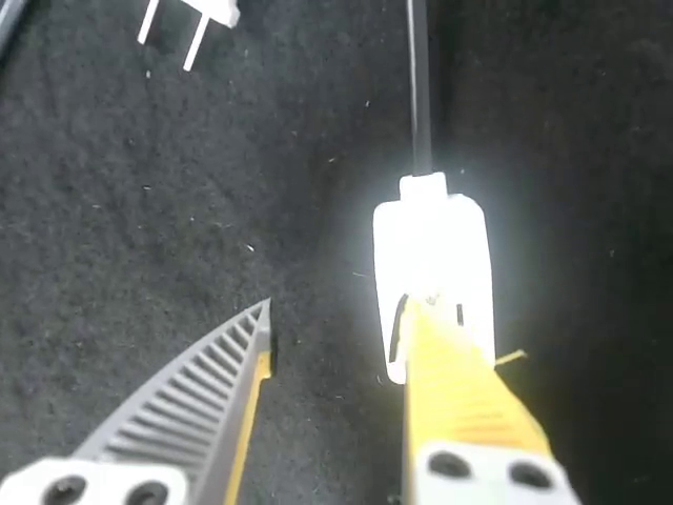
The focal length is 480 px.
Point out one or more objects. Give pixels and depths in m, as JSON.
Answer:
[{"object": "black cloth table", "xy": [127, 210], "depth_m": 0.137}, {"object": "white rectangular plastic outlet socket", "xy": [431, 254], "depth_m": 0.129}]

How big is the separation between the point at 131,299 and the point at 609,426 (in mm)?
155

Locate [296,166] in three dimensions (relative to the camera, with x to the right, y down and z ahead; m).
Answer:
(-0.008, -0.022, 0.133)

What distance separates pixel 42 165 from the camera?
13.4 cm

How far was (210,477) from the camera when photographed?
0.077 meters

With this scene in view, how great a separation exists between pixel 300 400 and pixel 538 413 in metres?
0.076

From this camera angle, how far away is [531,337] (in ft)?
0.477

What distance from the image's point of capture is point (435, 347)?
108 millimetres

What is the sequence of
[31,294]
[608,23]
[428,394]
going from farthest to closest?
1. [31,294]
2. [608,23]
3. [428,394]

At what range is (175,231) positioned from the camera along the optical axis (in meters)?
0.139

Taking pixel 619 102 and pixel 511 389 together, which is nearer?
pixel 619 102

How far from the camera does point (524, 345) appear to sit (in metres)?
0.146

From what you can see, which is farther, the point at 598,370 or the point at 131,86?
the point at 598,370

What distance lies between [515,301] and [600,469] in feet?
0.225

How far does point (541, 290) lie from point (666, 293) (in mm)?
37

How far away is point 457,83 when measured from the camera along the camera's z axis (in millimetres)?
127

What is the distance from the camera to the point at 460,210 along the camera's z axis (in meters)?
0.131

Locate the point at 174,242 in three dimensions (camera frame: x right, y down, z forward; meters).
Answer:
(-0.044, -0.001, 0.140)
